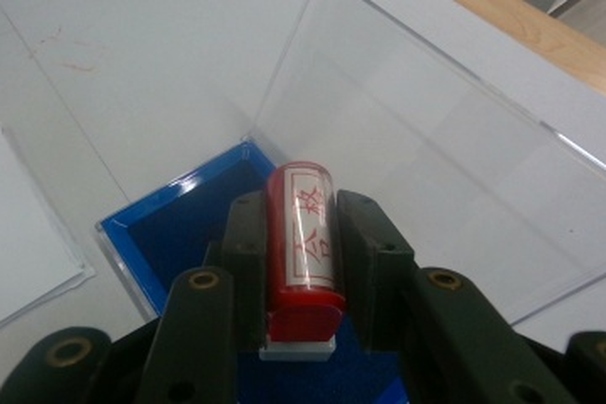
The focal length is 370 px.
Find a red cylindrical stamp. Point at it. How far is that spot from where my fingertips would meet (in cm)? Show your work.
Where the fingertips would meet: at (297, 222), depth: about 11.2 cm
Red cylindrical stamp: at (307, 303), depth: about 8.3 cm
Ahead = object depth - fingertip depth = 8.3 - 11.2 = -2.9 cm
Right of the fingertips: about 0.0 cm
Down from the fingertips: about 1.7 cm
Distance = sqrt(ahead^2 + right^2 + down^2) = sqrt((-2.9)^2 + 0.0^2 + 1.7^2) = 3.4 cm
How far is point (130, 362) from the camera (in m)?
0.064
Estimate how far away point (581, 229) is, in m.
0.195
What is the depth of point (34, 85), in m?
0.220
